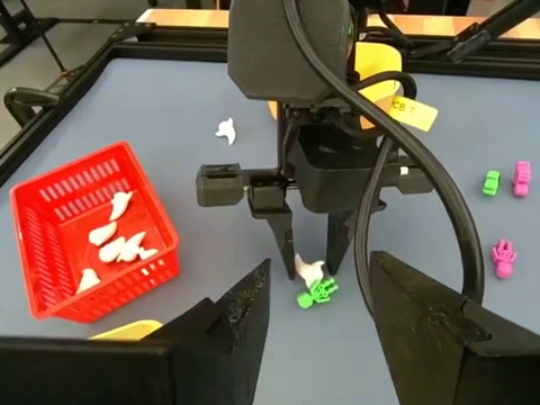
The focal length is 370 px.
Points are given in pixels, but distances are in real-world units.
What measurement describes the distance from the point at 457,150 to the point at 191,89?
0.352 m

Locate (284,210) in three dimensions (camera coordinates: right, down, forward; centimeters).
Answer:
(1.1, 0.6, 27.4)

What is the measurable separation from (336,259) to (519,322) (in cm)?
14.8

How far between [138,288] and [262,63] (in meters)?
0.218

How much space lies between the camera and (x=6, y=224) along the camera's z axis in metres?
0.386

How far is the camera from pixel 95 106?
0.507 m

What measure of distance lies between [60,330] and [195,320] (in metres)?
0.302

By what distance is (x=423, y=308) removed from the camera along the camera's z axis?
0.069 metres

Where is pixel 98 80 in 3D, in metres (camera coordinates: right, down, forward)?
(-0.256, -0.182, 0.549)

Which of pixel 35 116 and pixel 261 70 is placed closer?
pixel 261 70

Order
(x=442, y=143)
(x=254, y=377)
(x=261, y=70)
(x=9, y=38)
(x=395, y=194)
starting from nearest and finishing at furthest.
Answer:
(x=254, y=377) < (x=261, y=70) < (x=395, y=194) < (x=442, y=143) < (x=9, y=38)

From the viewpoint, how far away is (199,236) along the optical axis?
0.354 m

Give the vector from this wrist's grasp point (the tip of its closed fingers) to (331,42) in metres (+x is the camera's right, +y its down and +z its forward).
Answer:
(0.015, -0.092, 0.055)

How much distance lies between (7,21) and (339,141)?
9.769 ft

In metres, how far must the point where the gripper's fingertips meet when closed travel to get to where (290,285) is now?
0.210

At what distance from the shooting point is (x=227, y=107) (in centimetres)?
48.1

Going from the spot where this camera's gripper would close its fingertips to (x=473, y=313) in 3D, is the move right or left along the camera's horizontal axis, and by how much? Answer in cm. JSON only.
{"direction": "right", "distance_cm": 2.5}

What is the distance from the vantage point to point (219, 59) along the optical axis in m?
0.551

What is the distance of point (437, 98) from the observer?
45.6 cm

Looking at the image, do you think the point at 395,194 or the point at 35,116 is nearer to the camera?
the point at 395,194

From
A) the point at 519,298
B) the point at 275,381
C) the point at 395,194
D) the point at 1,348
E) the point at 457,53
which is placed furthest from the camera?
the point at 457,53

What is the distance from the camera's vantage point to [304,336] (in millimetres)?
284

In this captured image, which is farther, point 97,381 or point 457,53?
point 457,53

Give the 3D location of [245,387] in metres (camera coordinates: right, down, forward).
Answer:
(-0.005, 0.037, 0.072)

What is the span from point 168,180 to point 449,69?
15.42 inches

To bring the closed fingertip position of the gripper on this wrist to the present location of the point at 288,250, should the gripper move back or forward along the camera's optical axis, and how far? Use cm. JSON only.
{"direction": "forward", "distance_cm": 18.8}

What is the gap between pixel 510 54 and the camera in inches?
19.19
